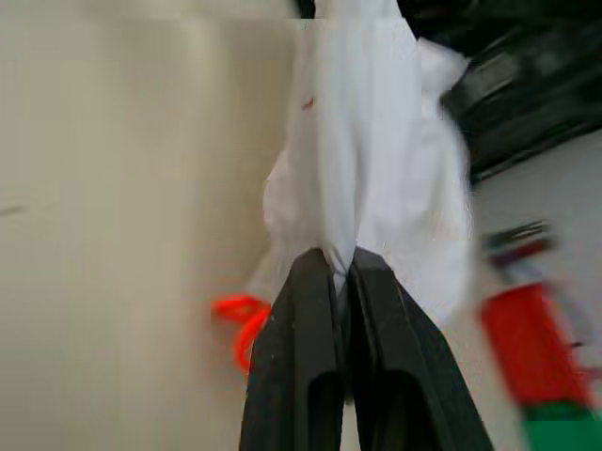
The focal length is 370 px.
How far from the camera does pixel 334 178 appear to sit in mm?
77

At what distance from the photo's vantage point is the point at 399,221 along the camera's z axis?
124 mm

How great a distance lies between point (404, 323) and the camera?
0.209ft

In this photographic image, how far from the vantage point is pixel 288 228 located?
9.9cm

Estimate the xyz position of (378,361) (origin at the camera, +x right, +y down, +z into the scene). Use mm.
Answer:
(14, 22, 61)

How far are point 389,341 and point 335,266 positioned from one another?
0.81 inches

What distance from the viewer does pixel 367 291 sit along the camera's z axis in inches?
2.70

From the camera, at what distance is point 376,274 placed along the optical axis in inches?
2.83

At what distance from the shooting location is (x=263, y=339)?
0.066 metres

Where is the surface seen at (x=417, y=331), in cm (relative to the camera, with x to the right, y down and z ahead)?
(2.1, 1.9, 6.5)

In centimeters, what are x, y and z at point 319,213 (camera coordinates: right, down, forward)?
(0.5, -0.2, 7.9)

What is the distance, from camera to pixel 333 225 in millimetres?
77

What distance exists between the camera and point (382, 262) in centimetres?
7.4
